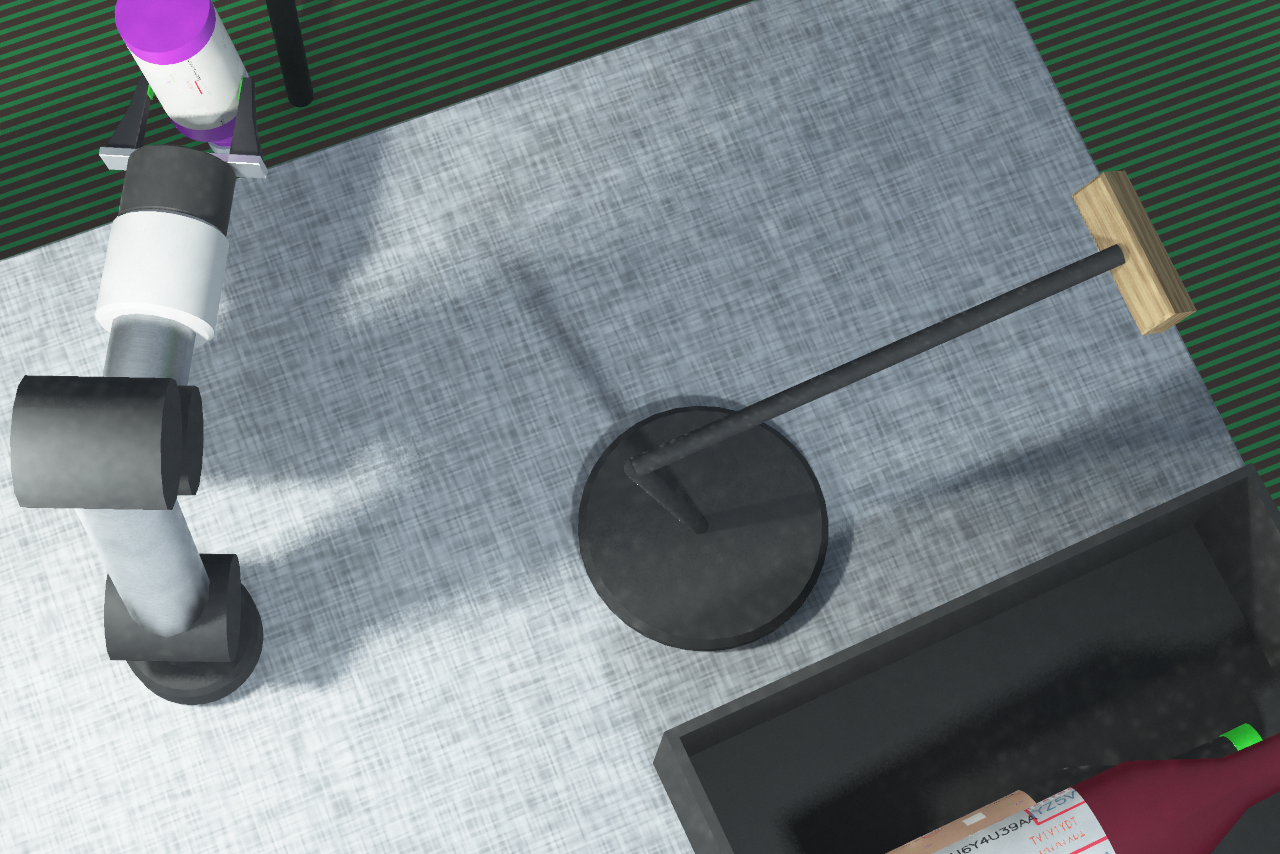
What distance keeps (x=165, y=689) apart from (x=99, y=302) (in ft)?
0.804

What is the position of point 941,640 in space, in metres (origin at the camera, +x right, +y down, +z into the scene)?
(0.195, 0.138, 1.445)

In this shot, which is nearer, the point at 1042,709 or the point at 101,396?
the point at 101,396

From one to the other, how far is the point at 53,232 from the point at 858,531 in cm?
117.6

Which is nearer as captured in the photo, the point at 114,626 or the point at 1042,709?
the point at 114,626

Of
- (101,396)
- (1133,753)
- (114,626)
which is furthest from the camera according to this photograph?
(1133,753)

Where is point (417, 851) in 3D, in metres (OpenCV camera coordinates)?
(-0.139, 0.265, 1.392)

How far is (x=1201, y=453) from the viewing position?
1497 millimetres

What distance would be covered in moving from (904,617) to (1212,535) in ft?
0.684

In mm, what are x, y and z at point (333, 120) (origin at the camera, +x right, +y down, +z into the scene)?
(-327, -327, 2381)

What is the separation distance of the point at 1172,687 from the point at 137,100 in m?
0.757

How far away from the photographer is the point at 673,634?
1423 mm

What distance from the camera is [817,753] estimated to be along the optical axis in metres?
1.420

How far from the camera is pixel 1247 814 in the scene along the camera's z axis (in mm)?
1423

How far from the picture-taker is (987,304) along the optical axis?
48.46 inches

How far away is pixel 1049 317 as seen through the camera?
152.0cm

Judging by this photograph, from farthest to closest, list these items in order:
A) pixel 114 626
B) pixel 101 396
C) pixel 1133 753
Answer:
pixel 1133 753 > pixel 114 626 > pixel 101 396

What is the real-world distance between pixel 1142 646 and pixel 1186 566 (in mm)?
63

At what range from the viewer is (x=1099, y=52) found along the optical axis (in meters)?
2.451

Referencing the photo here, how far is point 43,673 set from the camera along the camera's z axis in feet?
4.638

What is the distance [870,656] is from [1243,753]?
0.225 metres

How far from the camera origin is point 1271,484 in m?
2.312
